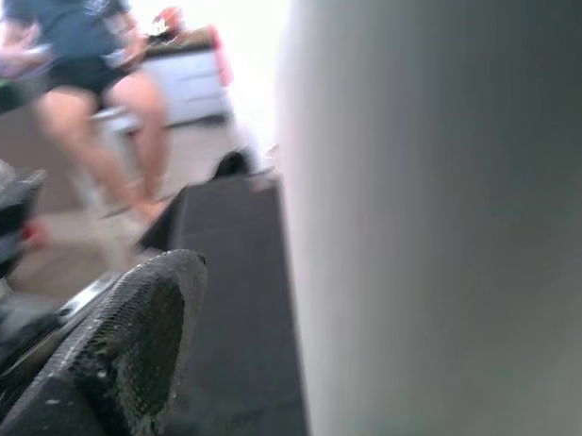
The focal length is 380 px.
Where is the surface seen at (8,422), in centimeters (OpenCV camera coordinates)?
(-4.3, 3.1, 5.8)

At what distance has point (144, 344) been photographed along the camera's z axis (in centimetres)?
6.7

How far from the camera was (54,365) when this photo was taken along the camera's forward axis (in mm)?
63

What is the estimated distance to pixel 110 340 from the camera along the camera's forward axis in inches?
2.51

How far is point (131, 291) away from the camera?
74 millimetres

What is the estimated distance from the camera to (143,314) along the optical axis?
0.230 ft

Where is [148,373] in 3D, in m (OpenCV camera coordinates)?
(-0.025, 0.027, 0.067)

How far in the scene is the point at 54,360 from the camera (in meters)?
0.07

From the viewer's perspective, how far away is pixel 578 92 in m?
0.08

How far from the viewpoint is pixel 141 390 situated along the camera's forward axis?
65mm
